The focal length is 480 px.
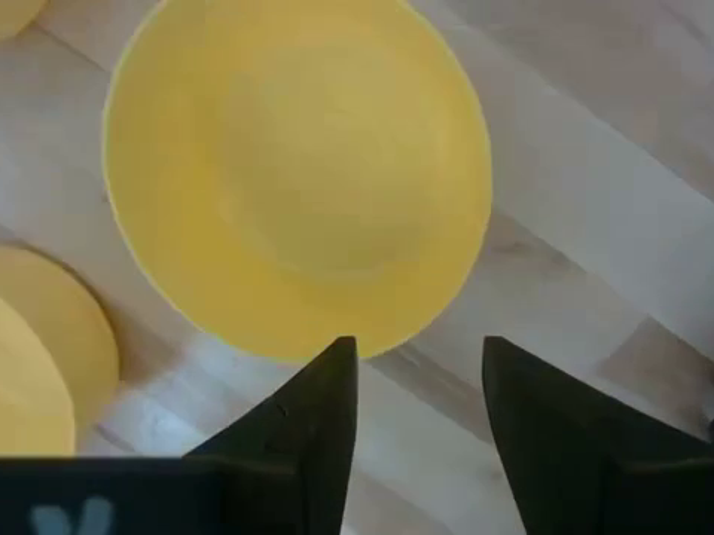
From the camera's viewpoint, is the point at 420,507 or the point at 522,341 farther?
the point at 420,507

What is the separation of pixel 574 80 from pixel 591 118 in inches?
0.55

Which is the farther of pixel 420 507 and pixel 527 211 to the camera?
pixel 420 507

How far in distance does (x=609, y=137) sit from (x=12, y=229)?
26.6 centimetres

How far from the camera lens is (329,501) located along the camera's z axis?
0.243ft

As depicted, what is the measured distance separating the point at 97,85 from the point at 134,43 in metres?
0.071

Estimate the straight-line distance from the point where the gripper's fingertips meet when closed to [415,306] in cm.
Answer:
5.3

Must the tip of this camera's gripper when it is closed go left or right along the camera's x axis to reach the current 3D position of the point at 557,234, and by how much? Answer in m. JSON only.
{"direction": "right", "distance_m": 0.062}

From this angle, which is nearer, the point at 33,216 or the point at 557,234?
the point at 557,234

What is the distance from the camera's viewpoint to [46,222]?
9.08 inches

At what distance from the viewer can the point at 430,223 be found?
0.180 m

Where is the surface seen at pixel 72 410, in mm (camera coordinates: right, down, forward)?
(-117, 59, 200)

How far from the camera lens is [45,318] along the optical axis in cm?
19.7

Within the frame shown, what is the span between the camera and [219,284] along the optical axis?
17.8 cm

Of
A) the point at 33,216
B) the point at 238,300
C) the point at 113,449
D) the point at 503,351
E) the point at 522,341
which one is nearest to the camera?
the point at 503,351

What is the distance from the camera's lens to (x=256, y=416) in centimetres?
6.9

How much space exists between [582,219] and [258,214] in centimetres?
12.5

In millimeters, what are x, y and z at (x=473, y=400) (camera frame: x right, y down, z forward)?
(53, 60, 214)

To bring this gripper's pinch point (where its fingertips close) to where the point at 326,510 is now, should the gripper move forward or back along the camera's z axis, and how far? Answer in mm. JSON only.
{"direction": "back", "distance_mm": 37}

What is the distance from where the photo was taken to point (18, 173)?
0.736ft

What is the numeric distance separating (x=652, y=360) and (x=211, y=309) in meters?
0.173

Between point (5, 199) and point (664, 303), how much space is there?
29.3 cm

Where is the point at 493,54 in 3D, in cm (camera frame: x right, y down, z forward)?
(4.7, -7.4, 16.5)

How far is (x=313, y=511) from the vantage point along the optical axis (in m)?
0.063

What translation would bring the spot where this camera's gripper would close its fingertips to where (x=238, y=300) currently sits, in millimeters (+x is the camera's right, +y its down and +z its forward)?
(-57, -7, 69)

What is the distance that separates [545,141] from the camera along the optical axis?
6.74 inches

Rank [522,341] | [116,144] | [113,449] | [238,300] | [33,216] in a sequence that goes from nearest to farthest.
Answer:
[116,144] → [238,300] → [522,341] → [33,216] → [113,449]
